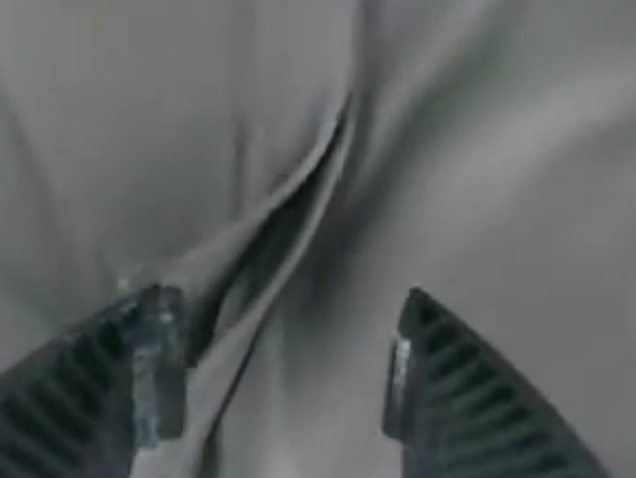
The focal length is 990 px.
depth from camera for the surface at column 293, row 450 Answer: Approximately 0.180 metres.
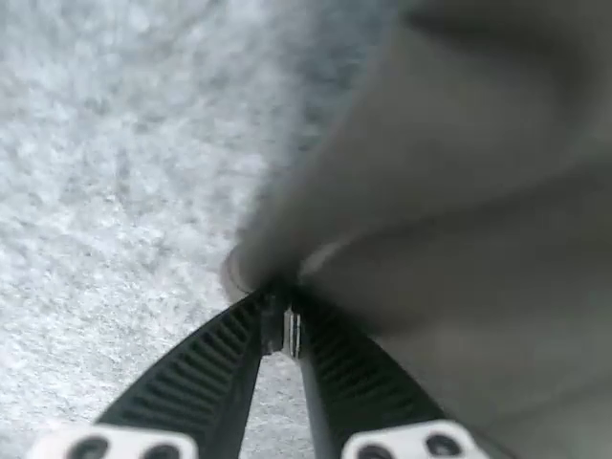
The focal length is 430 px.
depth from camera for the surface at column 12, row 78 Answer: Approximately 0.109 metres.
